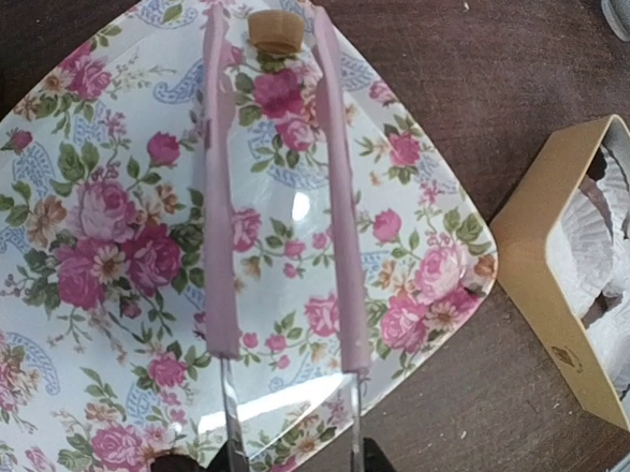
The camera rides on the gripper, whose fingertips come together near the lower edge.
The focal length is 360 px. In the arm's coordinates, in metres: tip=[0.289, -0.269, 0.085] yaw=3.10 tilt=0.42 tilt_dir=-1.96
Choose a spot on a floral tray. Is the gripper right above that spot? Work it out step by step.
Floral tray: pixel (79, 374)
Going straight down, the gripper lands at: (276, 379)
Offset right in the picture ~ -0.096 m
Offset up in the picture ~ 0.000 m
Picture right, in the arm's axes = (cos(yaw), sin(yaw)) = (cos(3.10), sin(3.10)) = (-0.999, 0.042)
Picture up, in the arm's axes = (-sin(yaw), cos(yaw)) = (-0.042, -0.999)
Move = offset right * picture right + offset up * picture up = -0.096 * (-0.999, 0.042) + 0.000 * (-0.042, -0.999) = (0.096, -0.004) m
Target = tip + move = (0.289, -0.269) + (0.096, -0.004) = (0.385, -0.273) m
Length of the move = sqrt(0.096**2 + (-0.004)**2) = 0.096 m
Lined up (within 0.02 m)? 0.096 >= 0.02, so no
